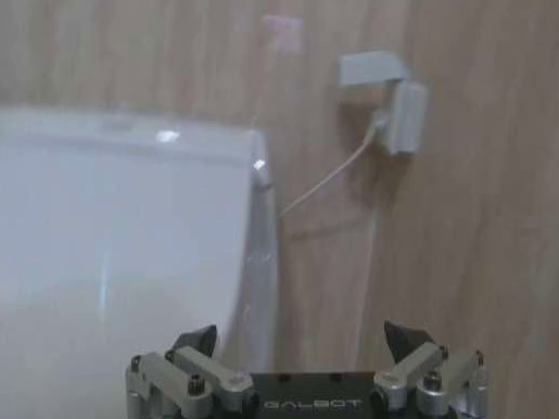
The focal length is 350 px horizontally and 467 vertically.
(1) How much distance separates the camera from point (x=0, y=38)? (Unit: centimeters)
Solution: about 66.4cm
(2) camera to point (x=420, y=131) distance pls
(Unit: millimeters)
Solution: about 591mm
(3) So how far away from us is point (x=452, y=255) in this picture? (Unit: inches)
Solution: about 19.5in
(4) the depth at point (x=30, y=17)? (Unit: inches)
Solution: about 26.3in
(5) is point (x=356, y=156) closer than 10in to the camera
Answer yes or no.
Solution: no
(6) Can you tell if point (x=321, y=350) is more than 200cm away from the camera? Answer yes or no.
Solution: no
